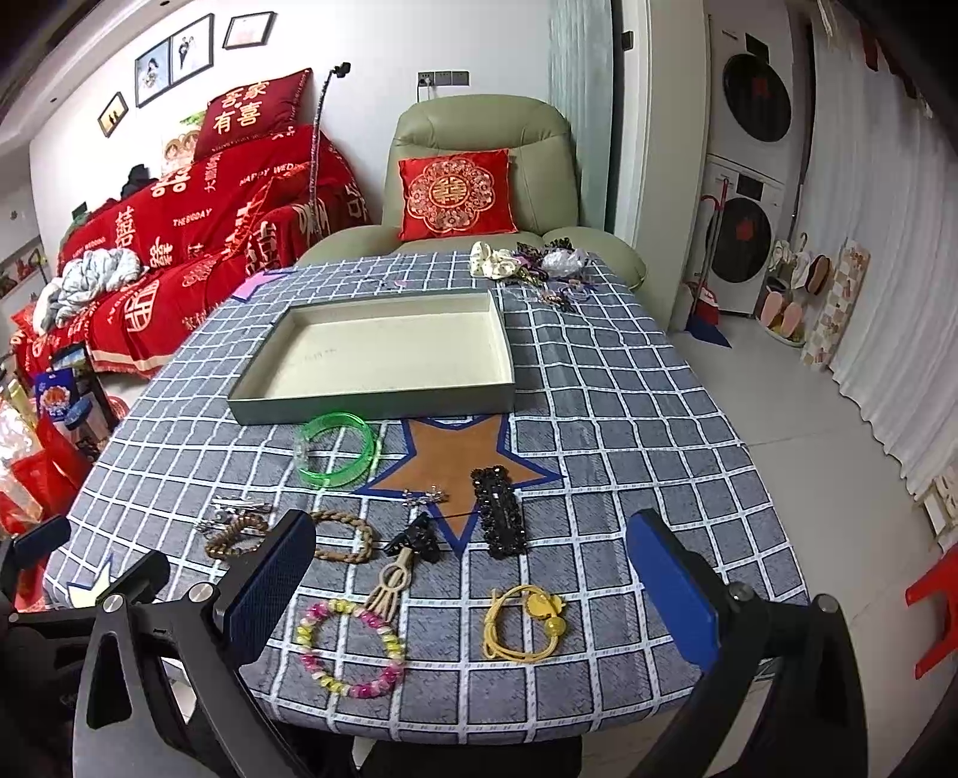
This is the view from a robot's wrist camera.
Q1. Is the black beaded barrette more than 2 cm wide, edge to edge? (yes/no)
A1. Yes.

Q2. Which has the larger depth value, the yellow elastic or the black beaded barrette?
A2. The black beaded barrette.

